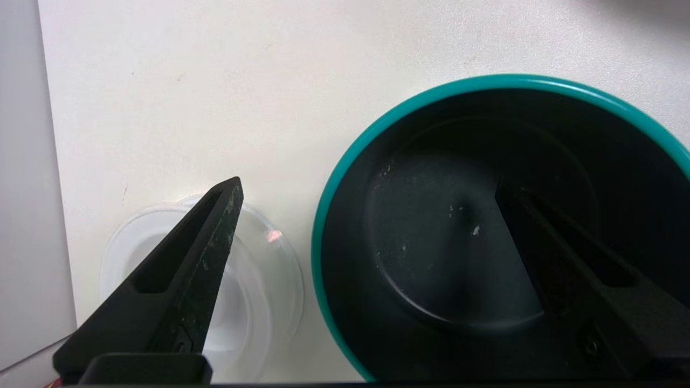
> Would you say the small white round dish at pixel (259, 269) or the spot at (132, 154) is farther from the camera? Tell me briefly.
The farther one is the spot at (132, 154).
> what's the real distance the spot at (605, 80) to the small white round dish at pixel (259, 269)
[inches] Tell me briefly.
It comes to 6.7 inches.
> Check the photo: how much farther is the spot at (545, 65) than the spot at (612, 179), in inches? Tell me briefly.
Close to 0.9 inches.
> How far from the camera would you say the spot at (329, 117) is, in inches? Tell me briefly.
I'd say 6.8 inches.
